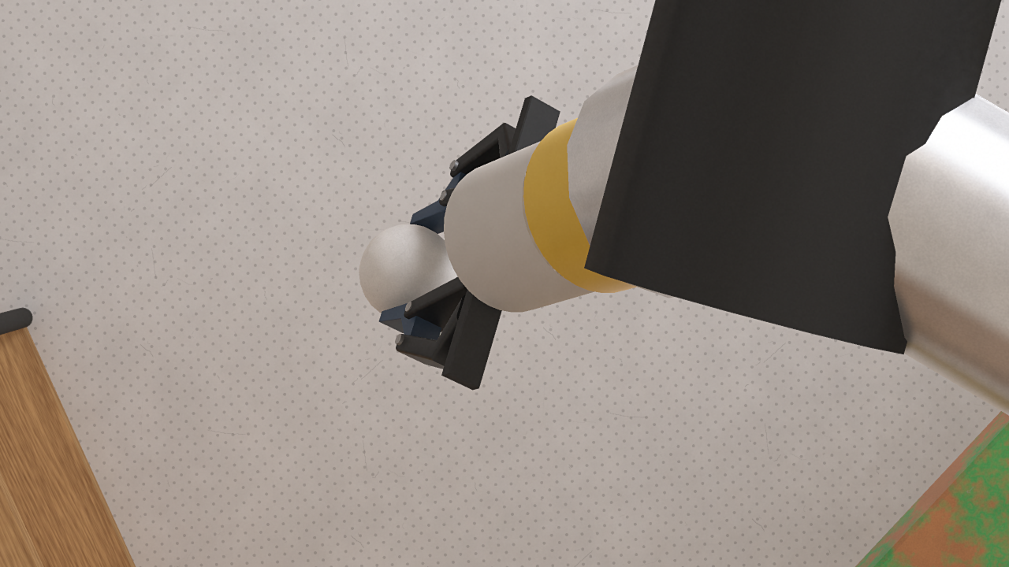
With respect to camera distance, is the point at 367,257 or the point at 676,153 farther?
the point at 367,257

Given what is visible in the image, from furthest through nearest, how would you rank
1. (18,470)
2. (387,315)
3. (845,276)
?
(18,470) → (387,315) → (845,276)

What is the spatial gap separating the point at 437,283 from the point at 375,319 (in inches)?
36.53

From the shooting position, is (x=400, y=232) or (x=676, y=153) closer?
(x=676, y=153)

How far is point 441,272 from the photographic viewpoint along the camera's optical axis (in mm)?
828

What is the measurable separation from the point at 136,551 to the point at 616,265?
1240mm

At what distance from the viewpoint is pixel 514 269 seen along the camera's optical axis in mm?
729

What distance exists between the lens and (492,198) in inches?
28.74

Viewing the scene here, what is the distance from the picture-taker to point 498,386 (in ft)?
5.754

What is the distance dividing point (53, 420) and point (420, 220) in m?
0.984

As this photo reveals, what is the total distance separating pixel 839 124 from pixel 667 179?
5.5cm

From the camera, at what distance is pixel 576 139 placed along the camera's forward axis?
66.5 cm

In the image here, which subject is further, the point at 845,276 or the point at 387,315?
the point at 387,315

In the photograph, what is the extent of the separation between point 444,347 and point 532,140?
95mm

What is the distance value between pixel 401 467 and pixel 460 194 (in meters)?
1.026

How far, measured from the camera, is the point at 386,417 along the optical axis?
1.756 metres

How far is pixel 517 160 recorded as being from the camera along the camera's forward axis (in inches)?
28.66

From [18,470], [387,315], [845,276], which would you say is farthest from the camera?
[18,470]

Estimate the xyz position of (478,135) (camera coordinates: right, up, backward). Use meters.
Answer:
(-0.024, 0.134, -1.742)

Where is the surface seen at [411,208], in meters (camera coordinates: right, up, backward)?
(-0.084, 0.068, -1.746)

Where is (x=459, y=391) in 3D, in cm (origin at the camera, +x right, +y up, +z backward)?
(-4.1, -9.9, -175.4)

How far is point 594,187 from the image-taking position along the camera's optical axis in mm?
653

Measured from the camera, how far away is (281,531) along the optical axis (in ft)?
5.778
